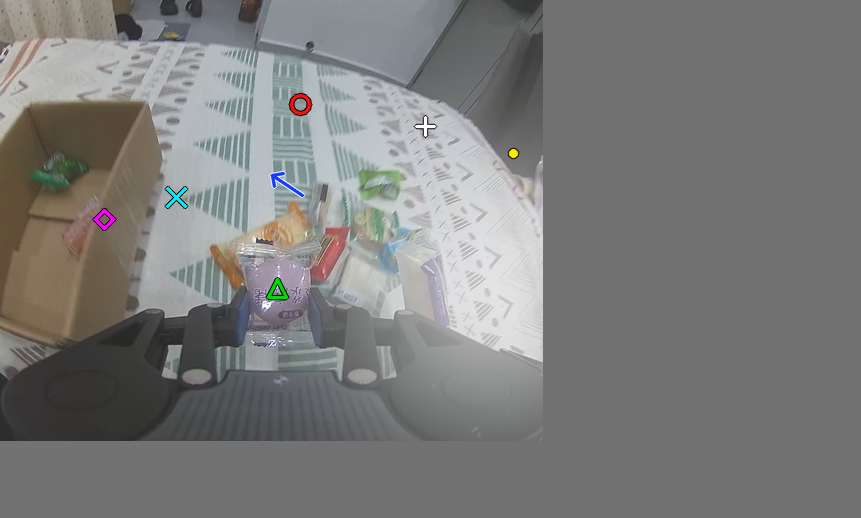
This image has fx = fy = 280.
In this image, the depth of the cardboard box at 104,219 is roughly sixteen centimetres.
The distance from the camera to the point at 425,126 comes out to forty-six centimetres.
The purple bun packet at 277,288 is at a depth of fourteen centimetres.
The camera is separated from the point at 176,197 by twenty-nine centimetres.
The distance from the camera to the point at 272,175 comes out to thirty-three centimetres.
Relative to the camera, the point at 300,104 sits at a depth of forty-two centimetres.
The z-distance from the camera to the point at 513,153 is fifty-one centimetres.
